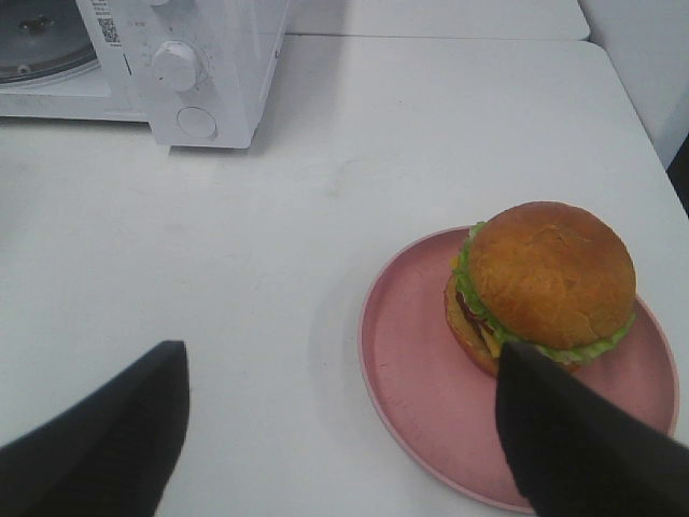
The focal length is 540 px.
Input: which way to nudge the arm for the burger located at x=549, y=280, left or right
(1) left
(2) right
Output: 2
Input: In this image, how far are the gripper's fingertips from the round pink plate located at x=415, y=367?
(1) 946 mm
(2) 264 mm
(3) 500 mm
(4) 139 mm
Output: 2
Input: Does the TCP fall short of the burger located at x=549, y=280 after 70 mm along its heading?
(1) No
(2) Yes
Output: 2
